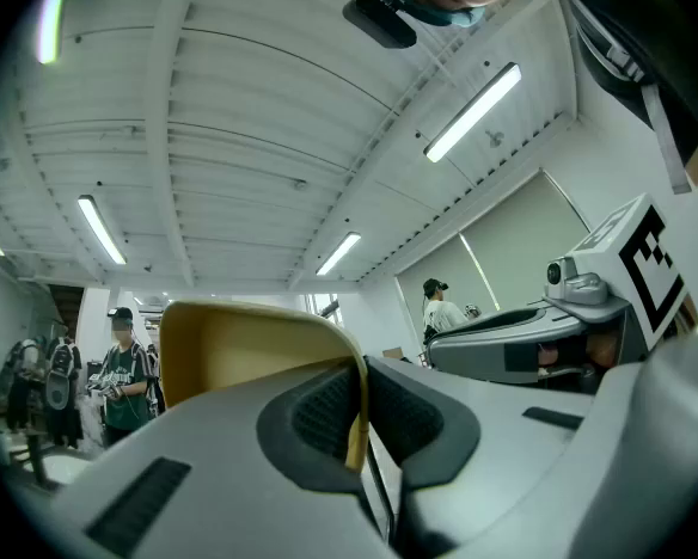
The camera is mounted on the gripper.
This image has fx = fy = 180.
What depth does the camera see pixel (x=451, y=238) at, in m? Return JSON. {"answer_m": 3.18}
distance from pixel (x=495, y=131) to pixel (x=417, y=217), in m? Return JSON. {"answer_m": 1.85}
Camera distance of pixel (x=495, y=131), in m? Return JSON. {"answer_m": 1.52}
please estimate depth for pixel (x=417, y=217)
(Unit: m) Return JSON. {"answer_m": 3.04}
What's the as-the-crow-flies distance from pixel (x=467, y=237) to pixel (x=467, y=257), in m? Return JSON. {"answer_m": 0.39}
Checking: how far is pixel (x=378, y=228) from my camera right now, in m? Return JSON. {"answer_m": 3.05}
